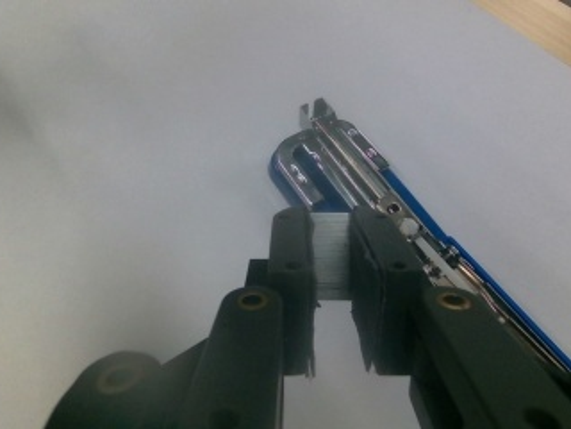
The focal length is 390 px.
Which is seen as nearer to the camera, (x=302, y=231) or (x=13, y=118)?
(x=302, y=231)

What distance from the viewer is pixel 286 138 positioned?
243 mm

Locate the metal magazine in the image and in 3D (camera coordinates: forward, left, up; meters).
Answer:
(354,149), at (0.195, -0.035, 0.033)

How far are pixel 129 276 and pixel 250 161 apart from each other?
0.094 m

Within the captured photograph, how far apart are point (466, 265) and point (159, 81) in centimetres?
23.1

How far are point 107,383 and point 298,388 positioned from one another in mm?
126

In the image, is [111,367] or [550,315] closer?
[111,367]

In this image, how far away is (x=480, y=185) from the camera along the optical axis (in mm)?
220

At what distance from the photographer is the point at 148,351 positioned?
0.179 metres

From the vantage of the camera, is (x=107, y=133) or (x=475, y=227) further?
(x=107, y=133)

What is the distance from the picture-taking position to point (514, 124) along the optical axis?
243mm

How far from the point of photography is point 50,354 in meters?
0.180

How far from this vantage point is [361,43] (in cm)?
29.0

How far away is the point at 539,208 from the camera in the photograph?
21.0 cm

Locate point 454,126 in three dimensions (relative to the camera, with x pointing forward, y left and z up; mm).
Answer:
(244, -108, 56)

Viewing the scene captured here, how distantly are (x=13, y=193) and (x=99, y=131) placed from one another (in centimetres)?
6.2

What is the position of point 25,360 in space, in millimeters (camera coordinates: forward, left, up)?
(179, 119, -67)

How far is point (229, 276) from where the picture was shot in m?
0.197
